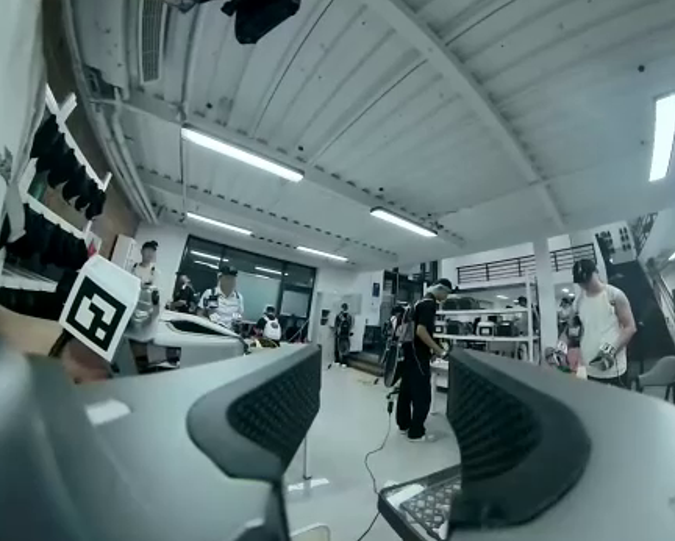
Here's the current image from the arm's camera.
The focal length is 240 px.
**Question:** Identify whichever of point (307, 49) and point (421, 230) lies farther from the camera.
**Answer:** Point (421, 230)

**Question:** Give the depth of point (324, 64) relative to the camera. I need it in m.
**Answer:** 1.31 m

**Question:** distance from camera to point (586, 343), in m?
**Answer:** 1.06 m

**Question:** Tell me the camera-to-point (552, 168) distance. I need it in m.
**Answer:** 1.66 m

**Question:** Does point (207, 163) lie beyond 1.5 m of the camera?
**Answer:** Yes

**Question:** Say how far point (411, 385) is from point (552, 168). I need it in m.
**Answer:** 2.69 m

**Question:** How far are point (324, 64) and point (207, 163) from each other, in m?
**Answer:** 2.24 m

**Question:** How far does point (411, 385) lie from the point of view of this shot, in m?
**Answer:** 2.10 m

